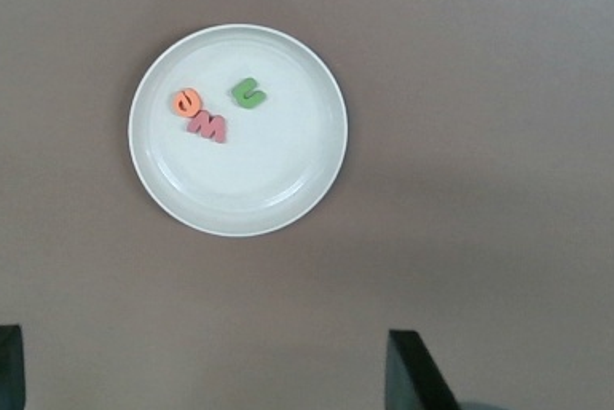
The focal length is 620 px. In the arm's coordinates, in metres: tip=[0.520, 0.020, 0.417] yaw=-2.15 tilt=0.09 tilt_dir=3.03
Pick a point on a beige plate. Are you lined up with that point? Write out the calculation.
Beige plate: at (263, 181)
Spot straight below the gripper: (217, 98)
Offset right in the image ~ 0.042 m
Offset up in the image ~ -0.081 m
Image right, in the arm's axes = (cos(yaw), sin(yaw)) = (cos(-2.15), sin(-2.15)) = (-0.547, -0.837)
Image up, in the arm's axes = (-sin(yaw), cos(yaw)) = (0.837, -0.547)
Move = offset right * image right + offset up * image up = 0.042 * (-0.547, -0.837) + (-0.081) * (0.837, -0.547) = (-0.091, 0.009) m
Goal = tip + move = (0.520, 0.020) + (-0.091, 0.009) = (0.429, 0.029) m
Distance to move = sqrt((-0.091)**2 + 0.009**2) = 0.091 m
Lined up (within 0.02 m)? 0.091 >= 0.02, so no
